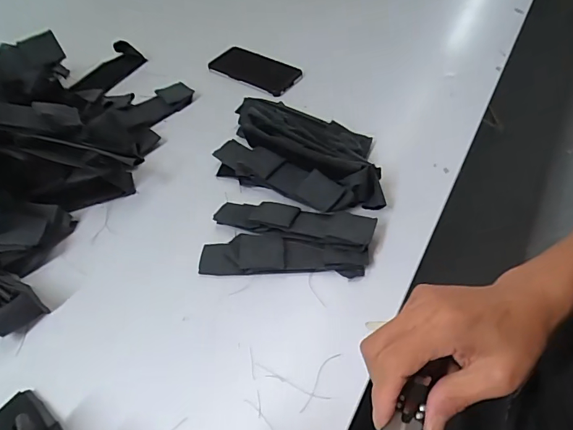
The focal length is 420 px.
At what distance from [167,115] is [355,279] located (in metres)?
0.443

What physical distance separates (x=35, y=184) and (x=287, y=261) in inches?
14.88

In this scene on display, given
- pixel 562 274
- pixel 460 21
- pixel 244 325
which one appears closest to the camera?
pixel 562 274

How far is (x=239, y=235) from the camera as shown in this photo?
52.1 cm

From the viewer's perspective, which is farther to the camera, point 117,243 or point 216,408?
point 117,243

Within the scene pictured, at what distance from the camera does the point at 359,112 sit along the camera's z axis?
1.510 metres

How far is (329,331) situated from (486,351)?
222mm

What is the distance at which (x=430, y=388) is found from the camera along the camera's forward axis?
0.793 feet

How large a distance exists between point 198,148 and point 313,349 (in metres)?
0.370

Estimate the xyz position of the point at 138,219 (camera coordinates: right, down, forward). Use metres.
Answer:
(-0.199, 0.007, 0.570)

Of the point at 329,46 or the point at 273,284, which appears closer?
the point at 273,284

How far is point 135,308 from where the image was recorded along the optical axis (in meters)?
0.484

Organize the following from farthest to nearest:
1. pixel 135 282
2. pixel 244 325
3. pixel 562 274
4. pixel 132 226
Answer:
1. pixel 132 226
2. pixel 135 282
3. pixel 244 325
4. pixel 562 274

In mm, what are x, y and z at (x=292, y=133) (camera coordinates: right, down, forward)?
(8, -106, 548)

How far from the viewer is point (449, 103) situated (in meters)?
1.553

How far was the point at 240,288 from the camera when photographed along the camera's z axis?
0.481m

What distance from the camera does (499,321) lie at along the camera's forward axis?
9.14 inches

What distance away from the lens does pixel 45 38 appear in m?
0.703

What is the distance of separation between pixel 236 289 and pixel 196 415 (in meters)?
0.137

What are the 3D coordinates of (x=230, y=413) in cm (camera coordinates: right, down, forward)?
(-5.2, 18.7, 39.3)

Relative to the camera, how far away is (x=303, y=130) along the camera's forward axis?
0.552m

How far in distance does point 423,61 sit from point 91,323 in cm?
130.0

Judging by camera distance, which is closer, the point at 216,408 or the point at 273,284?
the point at 216,408
